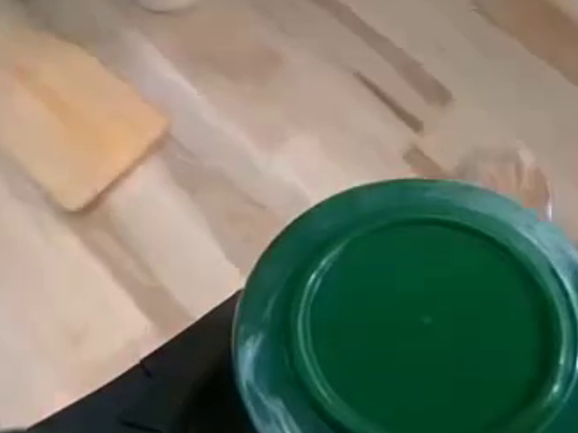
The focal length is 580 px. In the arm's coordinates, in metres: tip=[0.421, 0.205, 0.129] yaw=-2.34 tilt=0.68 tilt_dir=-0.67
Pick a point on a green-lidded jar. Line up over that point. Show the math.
Green-lidded jar: pixel (431, 357)
Spot straight below the gripper: (404, 314)
Error right in the picture ≈ 0.002 m
Error up in the picture ≈ -0.011 m
Picture right, in the arm's axes = (cos(yaw), sin(yaw)) = (cos(-2.34), sin(-2.34)) = (-0.696, -0.718)
Picture up, in the arm's axes = (-sin(yaw), cos(yaw)) = (0.718, -0.696)
Move = error right × picture right + error up × picture up = 0.002 × (-0.696, -0.718) + (-0.011) × (0.718, -0.696) = (-0.009, 0.006) m
Target = tip + move = (0.421, 0.205) + (-0.009, 0.006) = (0.412, 0.211) m
Length of the move = √((-0.009)² + 0.006²) = 0.011 m
Lined up to begin with (within 0.02 m)? 0.011 < 0.02, so yes
